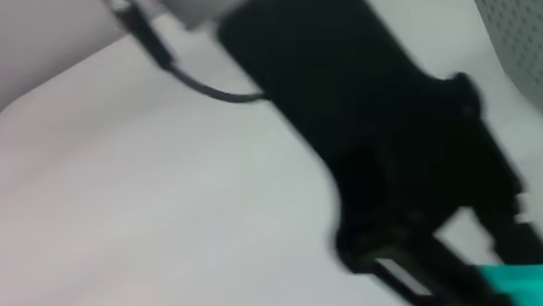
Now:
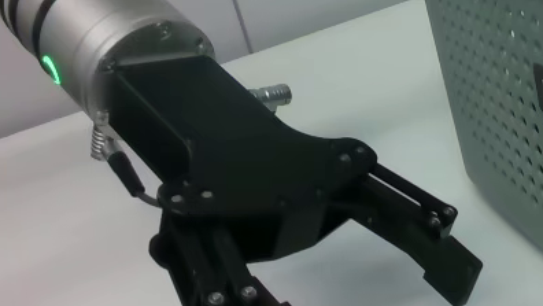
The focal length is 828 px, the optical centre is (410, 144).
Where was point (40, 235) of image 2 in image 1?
[113, 174]
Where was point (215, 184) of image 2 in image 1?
moved
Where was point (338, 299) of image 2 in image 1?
hidden
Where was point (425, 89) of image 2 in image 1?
out of view
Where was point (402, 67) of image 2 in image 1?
out of view
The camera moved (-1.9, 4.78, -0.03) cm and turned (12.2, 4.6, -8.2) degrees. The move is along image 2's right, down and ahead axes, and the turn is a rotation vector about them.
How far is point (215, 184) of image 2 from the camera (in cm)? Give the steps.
In image 1: it moved, so can't triangulate
Depth by eye ~ 28.6 cm
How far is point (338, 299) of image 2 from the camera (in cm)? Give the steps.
In image 1: hidden, so can't triangulate
Depth by eye ~ 40.4 cm
